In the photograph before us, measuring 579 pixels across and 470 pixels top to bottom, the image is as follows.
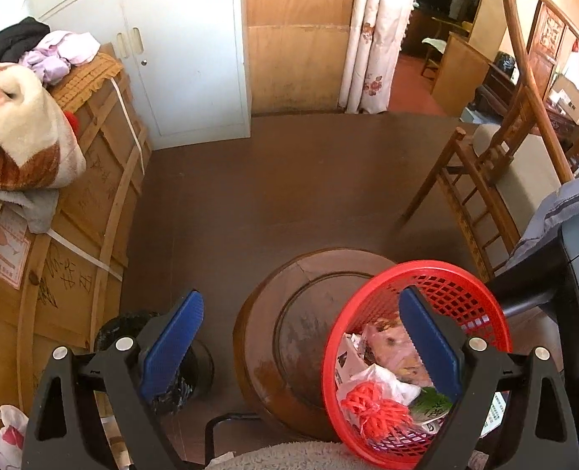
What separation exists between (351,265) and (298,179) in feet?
2.163

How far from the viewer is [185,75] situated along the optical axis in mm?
796

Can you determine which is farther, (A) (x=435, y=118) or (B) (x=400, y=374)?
(A) (x=435, y=118)

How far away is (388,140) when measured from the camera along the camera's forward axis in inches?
46.68

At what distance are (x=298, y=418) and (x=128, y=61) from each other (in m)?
1.146

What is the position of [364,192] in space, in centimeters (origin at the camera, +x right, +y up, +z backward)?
(30.0, 17.0, -99.6)

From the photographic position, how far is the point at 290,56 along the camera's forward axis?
3.661 feet

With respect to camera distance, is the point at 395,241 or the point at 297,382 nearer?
the point at 297,382

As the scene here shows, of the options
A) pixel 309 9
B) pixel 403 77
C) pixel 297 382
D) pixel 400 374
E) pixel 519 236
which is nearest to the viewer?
pixel 400 374

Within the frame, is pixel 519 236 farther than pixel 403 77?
No

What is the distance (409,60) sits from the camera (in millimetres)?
2081

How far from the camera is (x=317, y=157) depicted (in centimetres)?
108.2

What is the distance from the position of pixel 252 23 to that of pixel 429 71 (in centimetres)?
204.0

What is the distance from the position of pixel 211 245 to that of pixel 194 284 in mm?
150

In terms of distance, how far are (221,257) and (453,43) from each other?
88.63 inches

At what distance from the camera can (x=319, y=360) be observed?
1.129 ft

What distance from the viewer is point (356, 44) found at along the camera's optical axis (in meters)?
1.041

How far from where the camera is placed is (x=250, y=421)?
575 millimetres

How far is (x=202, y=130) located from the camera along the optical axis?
105.3cm

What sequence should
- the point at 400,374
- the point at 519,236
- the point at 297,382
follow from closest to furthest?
the point at 400,374 < the point at 297,382 < the point at 519,236

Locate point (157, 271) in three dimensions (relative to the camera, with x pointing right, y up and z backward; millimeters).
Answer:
(-447, -129, -792)

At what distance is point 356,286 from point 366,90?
1.328 meters

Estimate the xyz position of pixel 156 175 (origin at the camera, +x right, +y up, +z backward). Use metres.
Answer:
(-0.585, 0.251, -1.001)
